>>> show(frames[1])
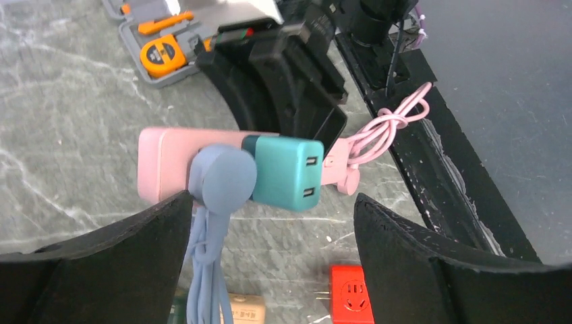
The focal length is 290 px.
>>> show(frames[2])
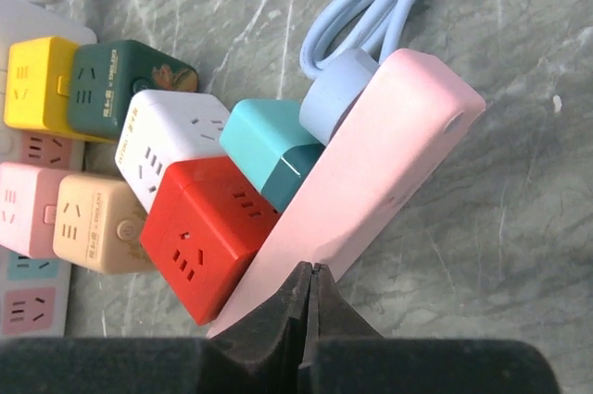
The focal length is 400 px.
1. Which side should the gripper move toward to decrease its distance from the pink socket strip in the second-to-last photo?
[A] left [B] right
A
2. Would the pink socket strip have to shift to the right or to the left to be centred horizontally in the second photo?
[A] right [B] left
B
